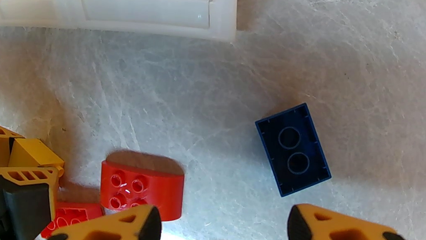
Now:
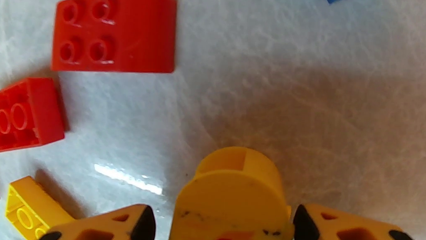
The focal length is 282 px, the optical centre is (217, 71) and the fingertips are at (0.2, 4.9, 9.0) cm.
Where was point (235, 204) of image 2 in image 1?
out of view
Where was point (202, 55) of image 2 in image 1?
[199, 210]
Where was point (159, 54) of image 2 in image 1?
[172, 210]
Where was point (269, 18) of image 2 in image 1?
[241, 194]
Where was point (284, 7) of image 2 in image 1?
[251, 188]
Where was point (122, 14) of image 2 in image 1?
[151, 190]
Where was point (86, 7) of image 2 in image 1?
[128, 181]
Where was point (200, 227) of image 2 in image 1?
out of view
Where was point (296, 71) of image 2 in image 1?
[255, 225]
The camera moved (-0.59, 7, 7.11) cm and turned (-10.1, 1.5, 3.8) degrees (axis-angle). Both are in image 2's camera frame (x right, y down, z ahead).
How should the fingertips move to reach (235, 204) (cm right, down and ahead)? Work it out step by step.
Same point in image 1: out of view, so can't triangulate
Depth by eye: about 8.0 cm
Right of the camera: about 0.5 cm
Down from the camera: about 4.2 cm
From the fingertips = (right, down, depth) - fingertips = (0.5, 4.2, 8.0) - (0.2, 4.9, 9.0) = (0.3, -0.7, -1.0) cm
Is that point where the fingertips would close? maybe
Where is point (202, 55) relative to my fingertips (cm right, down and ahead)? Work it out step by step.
Same point in image 1: (199, 210)
Lens distortion: too large to triangulate
Depth by eye: about 11.6 cm
Right of the camera = (x - centre x) * depth / focal length = (202 - 217) * 11.6 / 282 = -0.6 cm
Down from the camera = (y - centre y) * depth / focal length = (55 - 71) * 11.6 / 282 = -0.7 cm
From the fingertips = (right, down, depth) - fingertips = (-0.6, -0.7, 11.6) - (0.2, 4.9, 9.0) = (-0.8, -5.6, 2.6) cm
Is that point where the fingertips would close? no
